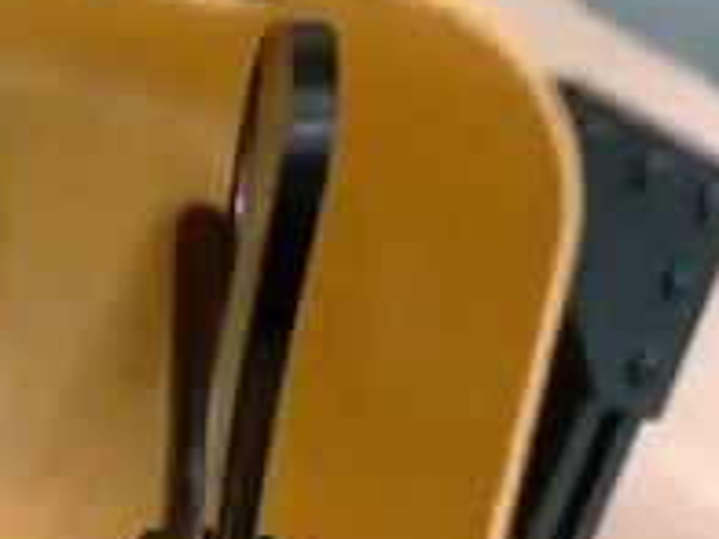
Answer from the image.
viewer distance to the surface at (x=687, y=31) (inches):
58.3
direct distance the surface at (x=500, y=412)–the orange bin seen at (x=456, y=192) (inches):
1.4
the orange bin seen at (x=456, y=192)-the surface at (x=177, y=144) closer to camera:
orange bin seen at (x=456, y=192)
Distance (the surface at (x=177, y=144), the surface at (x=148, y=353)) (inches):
1.7
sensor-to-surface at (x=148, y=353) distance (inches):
9.5
